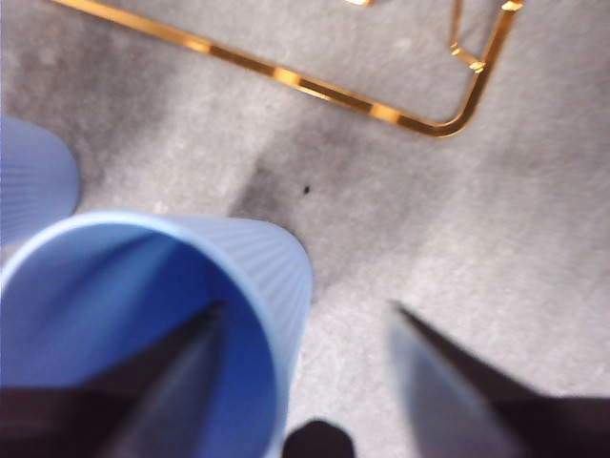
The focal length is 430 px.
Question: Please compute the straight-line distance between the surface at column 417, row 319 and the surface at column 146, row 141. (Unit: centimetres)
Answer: 16.2 centimetres.

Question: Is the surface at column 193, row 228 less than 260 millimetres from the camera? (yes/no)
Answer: Yes.

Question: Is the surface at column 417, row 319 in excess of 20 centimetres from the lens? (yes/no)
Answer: No.

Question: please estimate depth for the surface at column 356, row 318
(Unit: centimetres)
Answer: 20.7 centimetres.

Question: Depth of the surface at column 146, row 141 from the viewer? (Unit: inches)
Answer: 8.4 inches.

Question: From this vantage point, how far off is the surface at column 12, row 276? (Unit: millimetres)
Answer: 111 millimetres.

